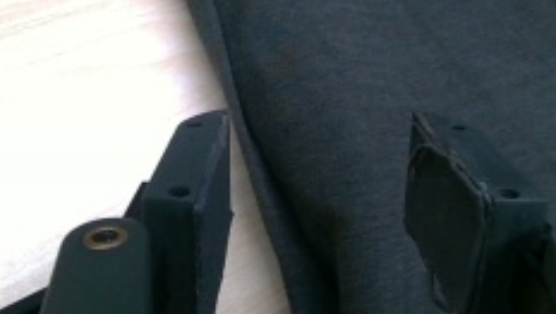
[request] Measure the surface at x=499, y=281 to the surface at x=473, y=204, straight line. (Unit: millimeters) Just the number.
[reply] 12
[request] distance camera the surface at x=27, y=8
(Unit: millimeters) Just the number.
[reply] 181
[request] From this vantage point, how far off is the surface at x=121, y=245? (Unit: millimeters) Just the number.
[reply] 71
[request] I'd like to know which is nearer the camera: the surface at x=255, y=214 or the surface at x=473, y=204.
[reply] surface at x=473, y=204
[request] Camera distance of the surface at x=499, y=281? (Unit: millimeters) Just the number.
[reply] 80
